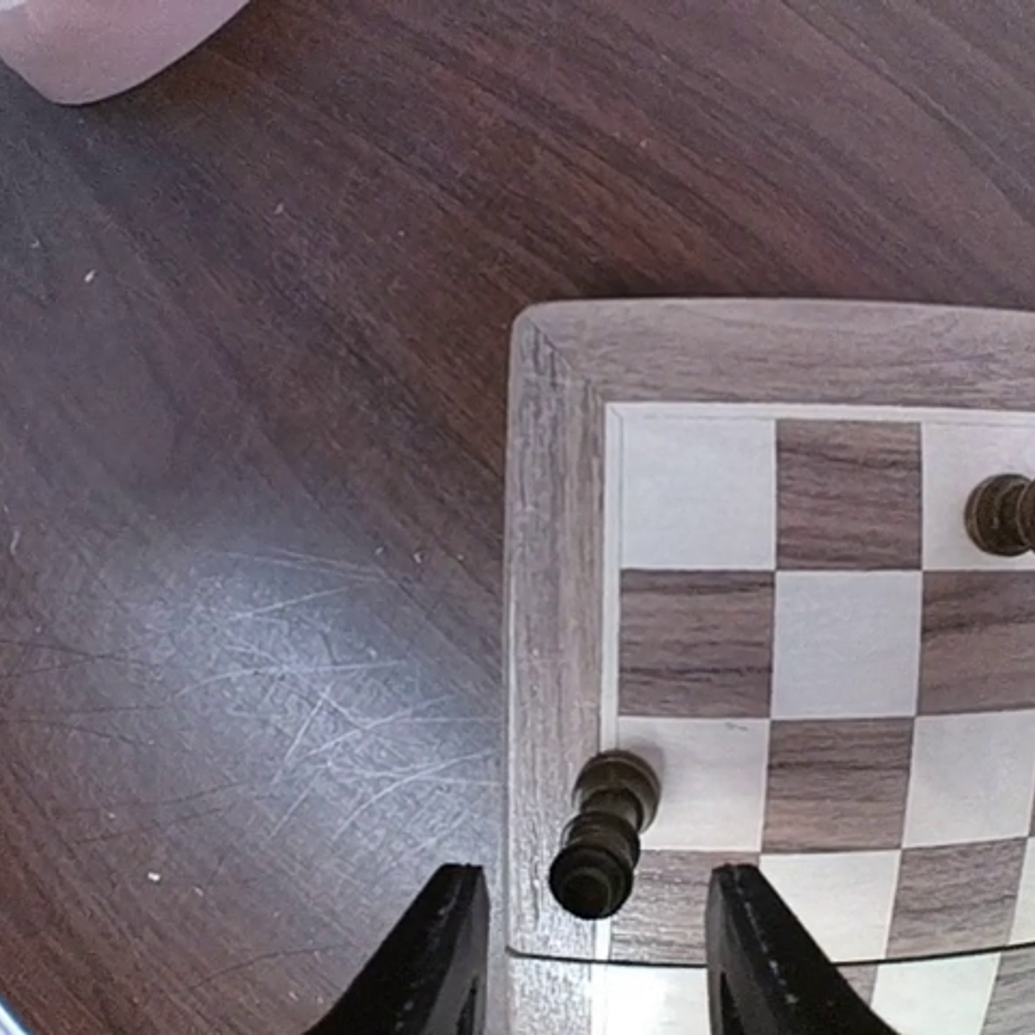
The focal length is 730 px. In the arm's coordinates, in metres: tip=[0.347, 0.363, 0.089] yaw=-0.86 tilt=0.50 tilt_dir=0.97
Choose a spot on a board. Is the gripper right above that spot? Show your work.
Board: pixel (553, 540)
Going straight down, the gripper lands at: (599, 893)
Offset right in the image ≈ -0.015 m
Offset up in the image ≈ 0.052 m
Image right, in the arm's axes = (cos(yaw), sin(yaw)) = (cos(-0.86), sin(-0.86)) = (0.652, -0.758)
Image up, in the arm's axes = (-sin(yaw), cos(yaw)) = (0.758, 0.652)
Move = offset right · image right + offset up · image up = -0.015 · (0.652, -0.758) + 0.052 · (0.758, 0.652) = (0.030, 0.045) m
New position = tip + move = (0.347, 0.363) + (0.030, 0.045) = (0.377, 0.408) m
Distance to move = √(0.030² + 0.045²) = 0.054 m
Lined up (within 0.02 m)? 0.054 ≥ 0.02, so no
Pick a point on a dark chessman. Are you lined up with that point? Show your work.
Dark chessman: pixel (602, 831)
Going straight down, the gripper lands at: (599, 893)
Offset right in the image ≈ -0.001 m
Offset up in the image ≈ 0.006 m
Image right, in the arm's axes = (cos(yaw), sin(yaw)) = (cos(-0.86), sin(-0.86)) = (0.652, -0.758)
Image up, in the arm's axes = (-sin(yaw), cos(yaw)) = (0.758, 0.652)
Move = offset right · image right + offset up · image up = -0.001 · (0.652, -0.758) + 0.006 · (0.758, 0.652) = (0.004, 0.005) m
New position = tip + move = (0.347, 0.363) + (0.004, 0.005) = (0.351, 0.368) m
Distance to move = √(0.004² + 0.005²) = 0.006 m
Lined up (within 0.02 m)? 0.006 < 0.02, so yes
